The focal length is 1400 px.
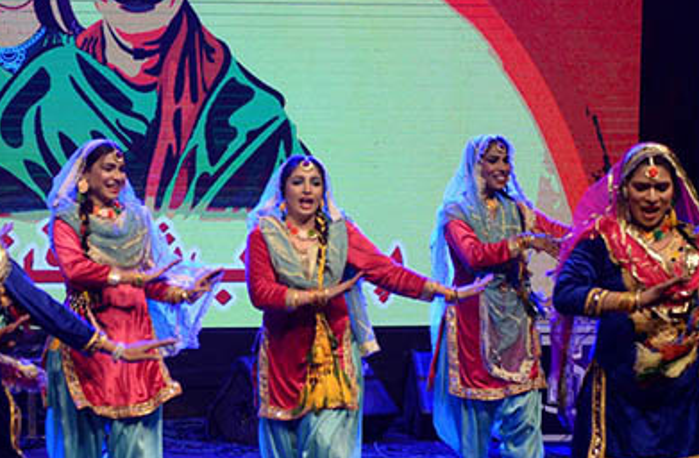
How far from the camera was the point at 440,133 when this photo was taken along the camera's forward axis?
8.20m

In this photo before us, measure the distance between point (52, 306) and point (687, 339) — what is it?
1.82m

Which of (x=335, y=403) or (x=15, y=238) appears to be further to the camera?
(x=15, y=238)

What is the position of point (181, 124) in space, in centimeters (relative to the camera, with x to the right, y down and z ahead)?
(-97, -60, 804)

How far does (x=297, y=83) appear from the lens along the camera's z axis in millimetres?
8101

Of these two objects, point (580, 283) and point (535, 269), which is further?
point (535, 269)

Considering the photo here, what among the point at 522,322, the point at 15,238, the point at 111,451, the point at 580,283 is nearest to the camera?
the point at 580,283

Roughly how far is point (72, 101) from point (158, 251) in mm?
2680

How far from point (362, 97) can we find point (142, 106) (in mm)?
1270

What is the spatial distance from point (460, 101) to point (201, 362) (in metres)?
2.19

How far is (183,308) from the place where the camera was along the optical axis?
5.67m

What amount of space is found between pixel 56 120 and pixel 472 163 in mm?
2818

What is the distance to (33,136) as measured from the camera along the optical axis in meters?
7.88

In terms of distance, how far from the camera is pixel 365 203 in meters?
8.14

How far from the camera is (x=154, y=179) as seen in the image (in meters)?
8.00

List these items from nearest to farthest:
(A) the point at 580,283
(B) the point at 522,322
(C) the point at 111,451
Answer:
(A) the point at 580,283
(C) the point at 111,451
(B) the point at 522,322

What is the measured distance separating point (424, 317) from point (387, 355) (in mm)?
382

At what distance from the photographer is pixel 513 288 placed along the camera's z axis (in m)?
6.12

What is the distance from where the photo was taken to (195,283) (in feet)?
16.9

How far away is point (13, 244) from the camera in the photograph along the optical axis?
780 cm

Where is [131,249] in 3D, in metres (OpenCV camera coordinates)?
(-0.82, 0.08, 5.22)

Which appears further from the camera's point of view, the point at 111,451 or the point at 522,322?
the point at 522,322

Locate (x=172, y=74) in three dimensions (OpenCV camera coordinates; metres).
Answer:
(-1.02, -0.89, 8.02)
